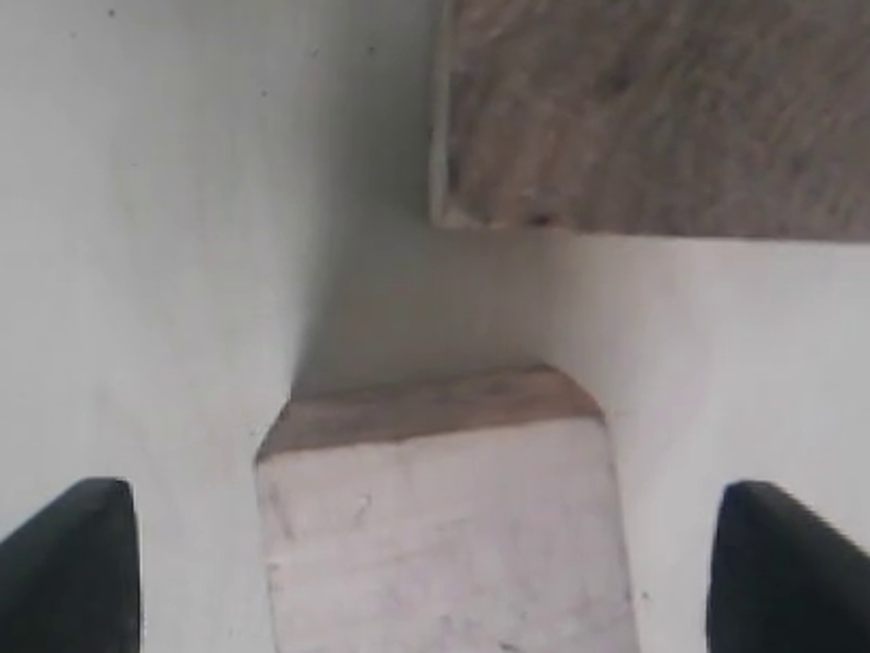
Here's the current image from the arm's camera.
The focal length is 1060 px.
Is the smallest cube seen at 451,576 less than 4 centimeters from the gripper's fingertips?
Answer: Yes.
